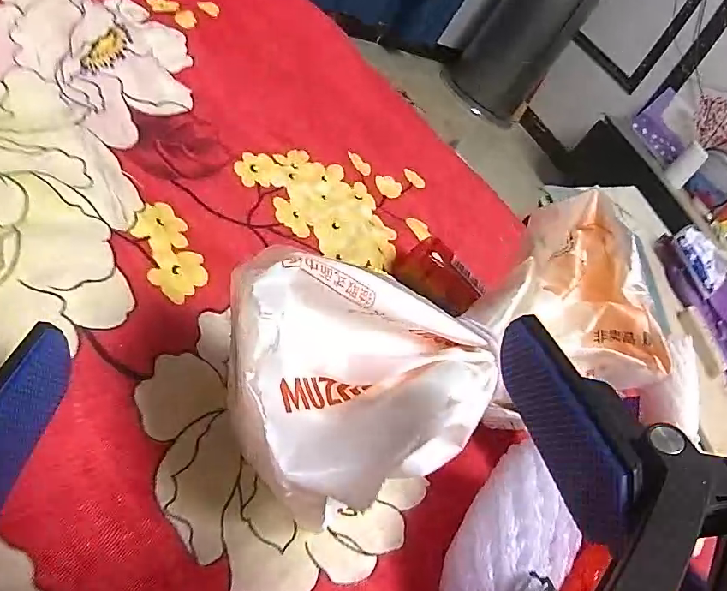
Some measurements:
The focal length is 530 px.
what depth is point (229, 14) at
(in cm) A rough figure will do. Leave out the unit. 32
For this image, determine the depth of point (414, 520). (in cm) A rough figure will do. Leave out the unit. 19
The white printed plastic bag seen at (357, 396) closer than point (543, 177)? yes
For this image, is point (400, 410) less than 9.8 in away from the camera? yes
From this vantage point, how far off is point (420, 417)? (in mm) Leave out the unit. 127
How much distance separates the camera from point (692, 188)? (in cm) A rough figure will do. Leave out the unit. 191
